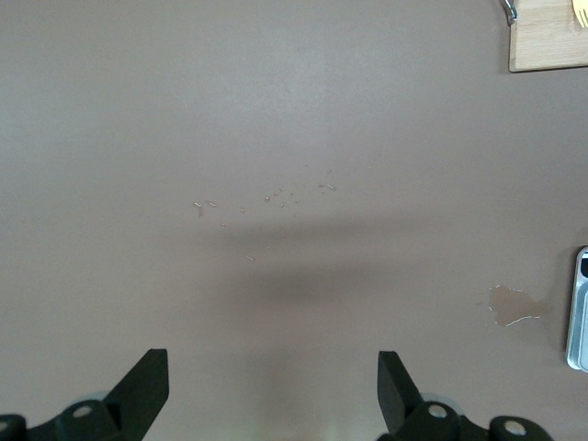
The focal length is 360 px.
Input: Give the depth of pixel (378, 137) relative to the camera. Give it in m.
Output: 0.511 m
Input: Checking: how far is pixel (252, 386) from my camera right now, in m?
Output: 0.605 m
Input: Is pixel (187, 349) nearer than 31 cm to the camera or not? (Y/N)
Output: N
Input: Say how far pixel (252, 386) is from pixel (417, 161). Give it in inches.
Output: 17.9 in
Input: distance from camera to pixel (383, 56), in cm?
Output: 48.7 cm
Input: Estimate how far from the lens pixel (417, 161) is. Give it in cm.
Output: 51.6 cm
